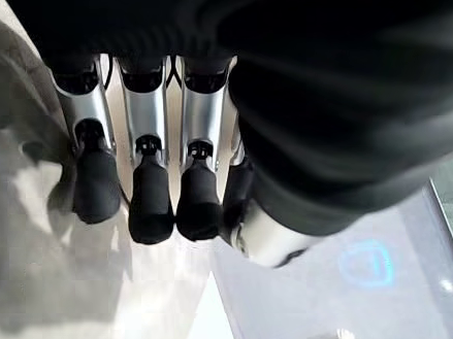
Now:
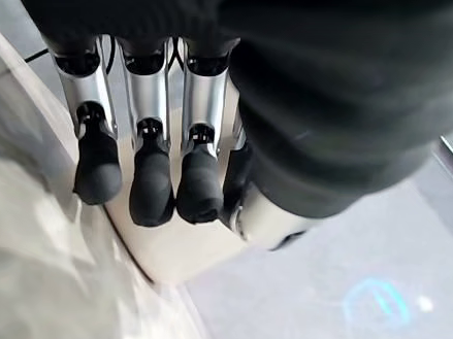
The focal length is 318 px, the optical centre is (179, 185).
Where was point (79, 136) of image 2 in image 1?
on the gripper
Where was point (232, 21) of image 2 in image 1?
on the gripper
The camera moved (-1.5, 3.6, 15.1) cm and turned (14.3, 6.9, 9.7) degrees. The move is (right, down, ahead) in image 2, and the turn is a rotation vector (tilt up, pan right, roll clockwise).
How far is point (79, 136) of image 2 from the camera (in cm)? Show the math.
In image 1: it moves with the camera, so can't triangulate
Estimated depth ≈ 11.6 cm
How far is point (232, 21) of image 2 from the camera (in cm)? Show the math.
In image 1: it moves with the camera, so can't triangulate
Estimated depth ≈ 4.8 cm
